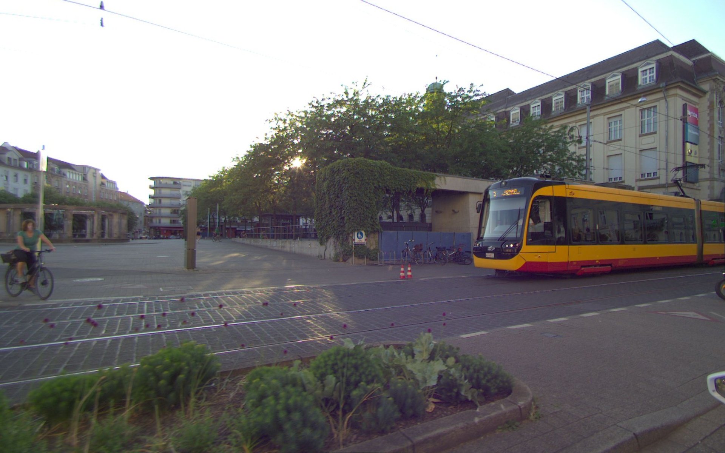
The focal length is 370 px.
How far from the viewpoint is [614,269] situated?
15.8 metres

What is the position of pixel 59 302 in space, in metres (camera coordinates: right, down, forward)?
(-6.35, 1.46, 7.72)

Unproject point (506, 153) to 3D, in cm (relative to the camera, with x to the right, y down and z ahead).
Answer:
(1217, -627, 3216)

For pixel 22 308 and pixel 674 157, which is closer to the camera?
pixel 22 308

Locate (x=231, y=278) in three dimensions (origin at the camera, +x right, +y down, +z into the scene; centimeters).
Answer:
(-444, 156, 1230)

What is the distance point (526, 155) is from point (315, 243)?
21.0 m

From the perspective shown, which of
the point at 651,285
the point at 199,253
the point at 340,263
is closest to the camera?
the point at 651,285

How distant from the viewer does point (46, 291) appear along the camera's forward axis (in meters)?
8.52

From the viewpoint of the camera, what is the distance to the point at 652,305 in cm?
773

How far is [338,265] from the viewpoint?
1657 cm

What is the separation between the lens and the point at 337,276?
13228 millimetres

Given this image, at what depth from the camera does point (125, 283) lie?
10906mm

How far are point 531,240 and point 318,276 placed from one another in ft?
24.0

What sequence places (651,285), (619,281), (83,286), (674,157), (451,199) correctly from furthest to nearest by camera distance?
(674,157) → (451,199) → (619,281) → (651,285) → (83,286)

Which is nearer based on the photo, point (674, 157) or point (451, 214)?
point (451, 214)

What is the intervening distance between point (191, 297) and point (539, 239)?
34.3 feet

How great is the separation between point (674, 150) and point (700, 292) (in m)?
39.6

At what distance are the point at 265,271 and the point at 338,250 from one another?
5056mm

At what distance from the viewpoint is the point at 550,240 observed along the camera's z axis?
40.8ft

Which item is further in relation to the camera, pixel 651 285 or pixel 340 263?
pixel 340 263

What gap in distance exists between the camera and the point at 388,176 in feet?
62.9

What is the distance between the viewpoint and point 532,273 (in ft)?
46.5

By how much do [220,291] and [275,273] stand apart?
439cm
